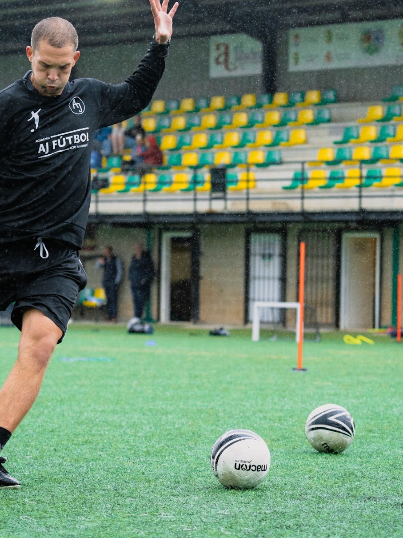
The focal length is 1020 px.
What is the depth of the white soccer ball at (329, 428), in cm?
563.3
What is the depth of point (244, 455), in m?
4.52
